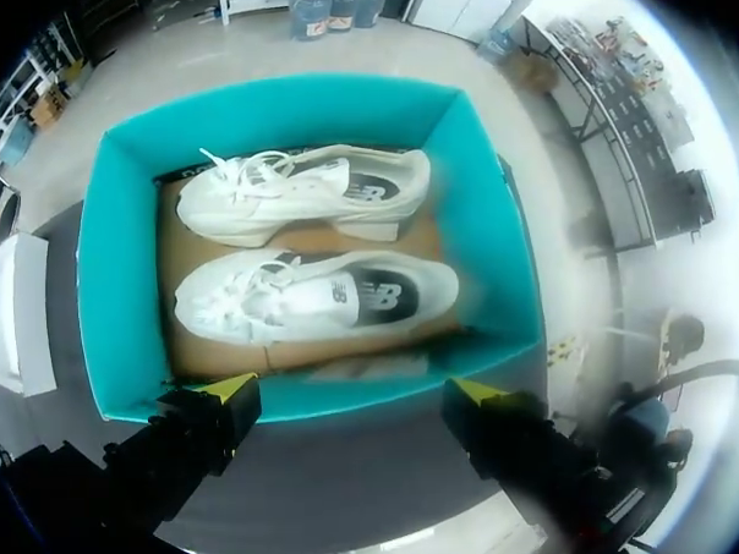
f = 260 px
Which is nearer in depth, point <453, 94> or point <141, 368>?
point <141, 368>
